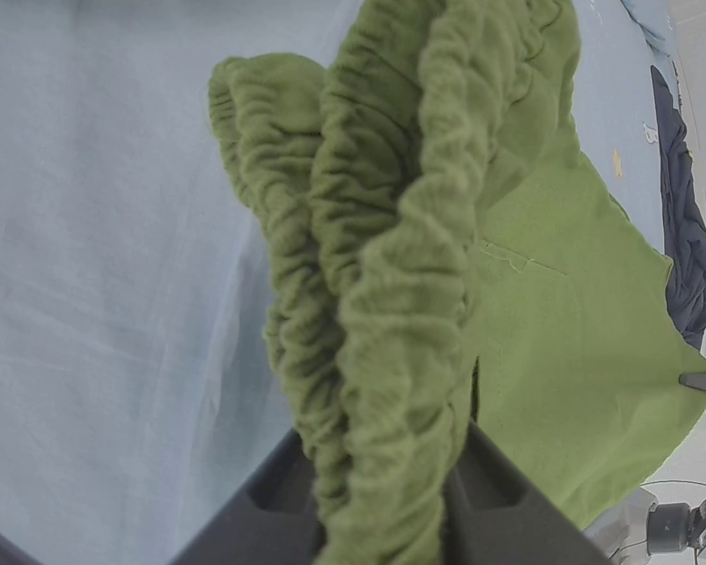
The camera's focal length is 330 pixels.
Relative to the camera, the point at (x=229, y=364) sits at a depth of 112 mm.
The extra depth of the point at (x=661, y=69) over the point at (x=220, y=185) is 424 mm.
Between the point at (x=246, y=338) and the point at (x=138, y=208), the one more in the foreground is the point at (x=138, y=208).
The point at (x=175, y=417) is at a depth of 104 mm.
